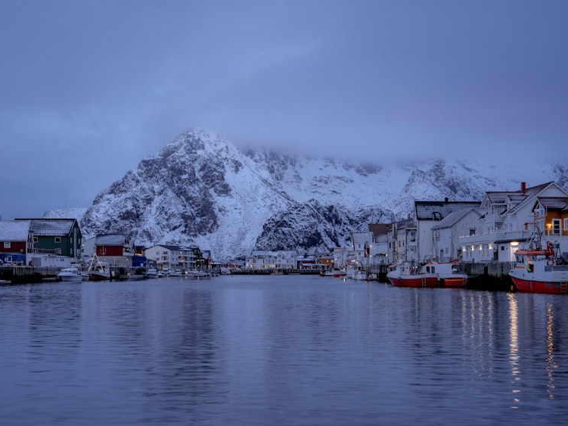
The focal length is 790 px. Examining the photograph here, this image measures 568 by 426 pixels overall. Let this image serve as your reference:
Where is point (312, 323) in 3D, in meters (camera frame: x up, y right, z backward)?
(-5.35, 1.39, -38.48)

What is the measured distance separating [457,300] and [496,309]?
494 inches

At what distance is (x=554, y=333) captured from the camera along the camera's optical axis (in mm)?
32961

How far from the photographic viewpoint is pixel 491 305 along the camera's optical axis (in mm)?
54179

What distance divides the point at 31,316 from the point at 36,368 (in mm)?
20868

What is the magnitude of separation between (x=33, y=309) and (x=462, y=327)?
85.7 feet

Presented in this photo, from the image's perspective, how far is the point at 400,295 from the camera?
72.8 metres

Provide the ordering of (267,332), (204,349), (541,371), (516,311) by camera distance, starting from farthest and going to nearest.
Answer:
(516,311) > (267,332) > (204,349) > (541,371)

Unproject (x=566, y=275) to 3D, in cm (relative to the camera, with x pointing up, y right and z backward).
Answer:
(-562, 2525, -7204)

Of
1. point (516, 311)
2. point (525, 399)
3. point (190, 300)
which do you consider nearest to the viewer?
point (525, 399)

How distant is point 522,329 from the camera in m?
34.7

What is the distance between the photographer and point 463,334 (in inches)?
1282

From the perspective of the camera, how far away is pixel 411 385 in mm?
19519

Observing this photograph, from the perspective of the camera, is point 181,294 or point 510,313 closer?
point 510,313

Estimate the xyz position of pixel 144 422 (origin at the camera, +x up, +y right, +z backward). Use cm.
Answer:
(-403, -269, -1518)

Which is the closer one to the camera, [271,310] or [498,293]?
[271,310]

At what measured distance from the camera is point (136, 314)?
4485 centimetres

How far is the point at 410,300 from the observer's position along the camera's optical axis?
61.7 meters

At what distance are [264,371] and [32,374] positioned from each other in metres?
6.27

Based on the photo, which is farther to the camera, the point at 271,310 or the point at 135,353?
the point at 271,310

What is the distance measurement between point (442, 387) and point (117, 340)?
14.7 m

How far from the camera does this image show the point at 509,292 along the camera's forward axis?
254ft

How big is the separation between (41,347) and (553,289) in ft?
182
